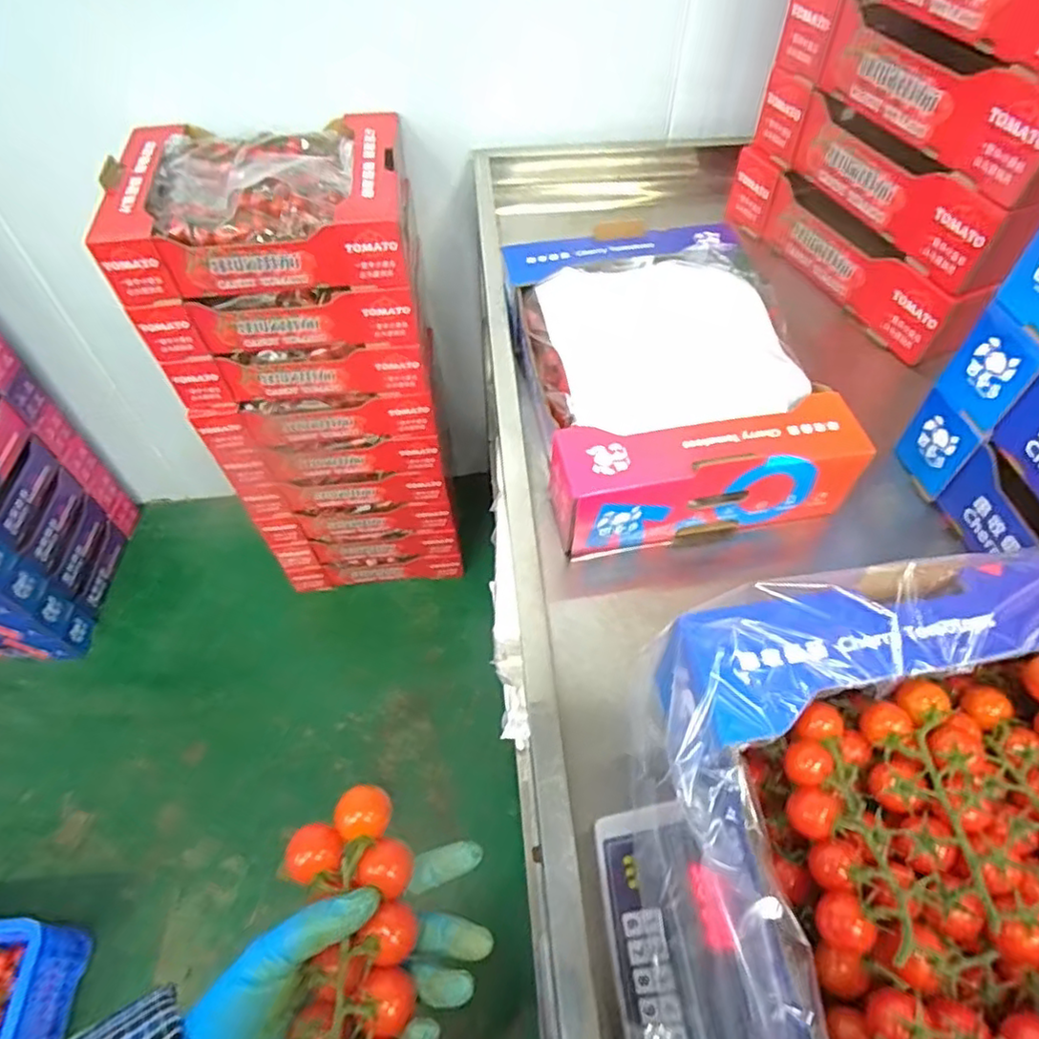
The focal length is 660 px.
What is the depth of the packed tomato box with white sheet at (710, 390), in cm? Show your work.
Opposite edges: (549, 497), (871, 441)
Physical size: about 37.2 cm
Apparent size = sqrt((871 - 549)^2 + (497 - 441)^2) = 327 px
Depth = focal length * physical size / apparent size = 660 * 37.2 / 327 = 75.1 cm
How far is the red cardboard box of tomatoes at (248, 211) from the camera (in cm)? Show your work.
Opposite edges: (90, 223), (407, 201)
Physical size: about 46.0 cm
Apparent size = sqrt((407 - 90)^2 + (223 - 201)^2) = 318 px
Depth = focal length * physical size / apparent size = 660 * 46.0 / 318 = 95.5 cm
